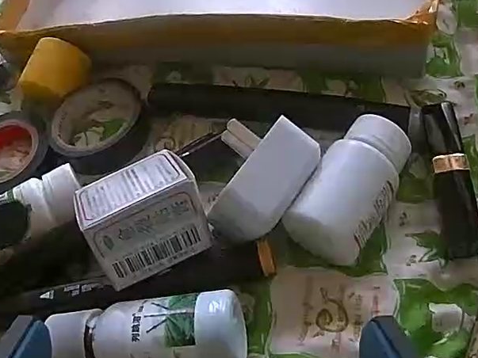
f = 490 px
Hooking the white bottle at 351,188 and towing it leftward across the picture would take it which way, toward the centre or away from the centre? Toward the centre.
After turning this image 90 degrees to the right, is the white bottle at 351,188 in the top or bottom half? Bottom.
